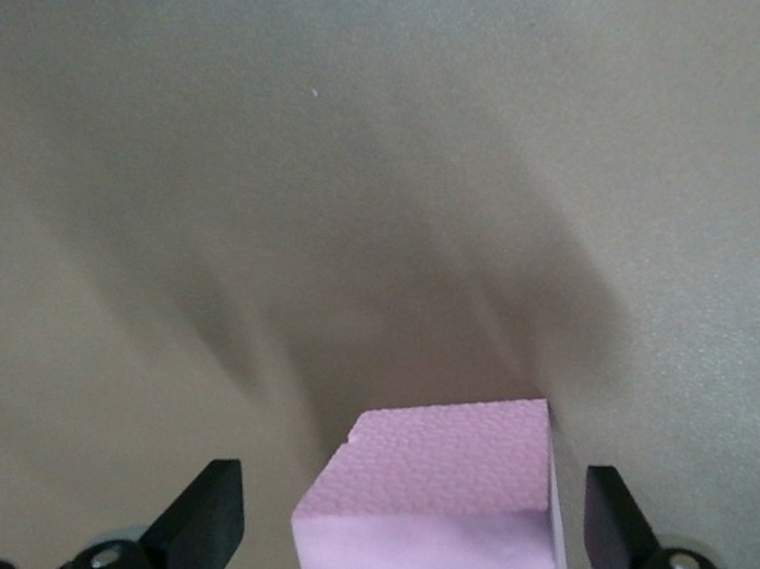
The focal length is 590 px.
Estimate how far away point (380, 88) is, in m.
0.169
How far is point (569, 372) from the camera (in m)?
0.178
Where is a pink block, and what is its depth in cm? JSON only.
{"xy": [428, 523], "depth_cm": 12.9}
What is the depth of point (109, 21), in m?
0.177
